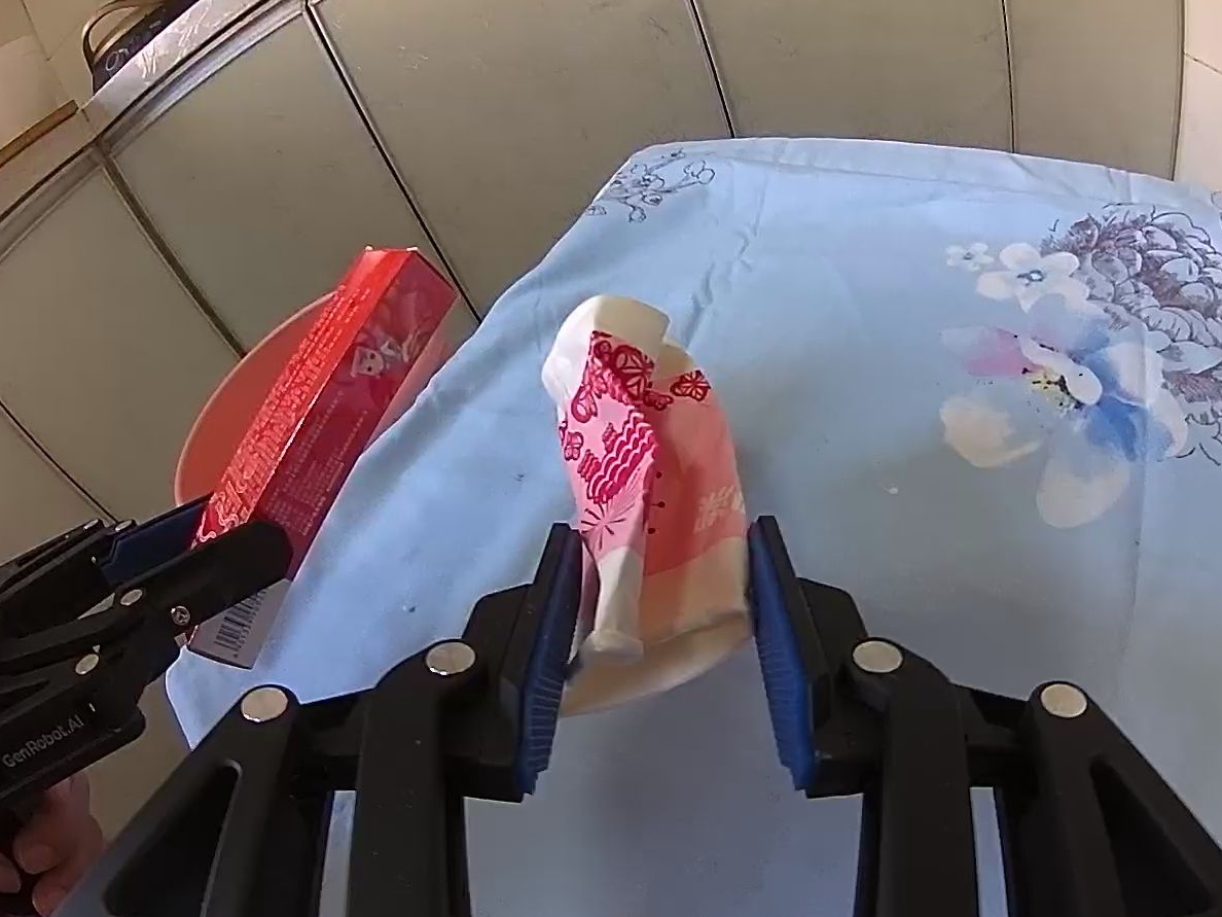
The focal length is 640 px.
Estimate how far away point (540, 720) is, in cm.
7.8
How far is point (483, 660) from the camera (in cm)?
7.9
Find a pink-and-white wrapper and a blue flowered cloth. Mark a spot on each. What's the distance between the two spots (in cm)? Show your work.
Pink-and-white wrapper: pixel (645, 436), depth ≈ 12.0 cm
Blue flowered cloth: pixel (1148, 442), depth ≈ 17.4 cm
Gap in the image plane ≈ 17.5 cm
Depth gap = 17.4 - 12.0 = 5.4 cm
Total distance = sqrt(gap in the image plane^2 + depth gap^2) = sqrt(17.5^2 + 5.4^2) = 18.3 cm
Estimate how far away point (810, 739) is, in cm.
6.8
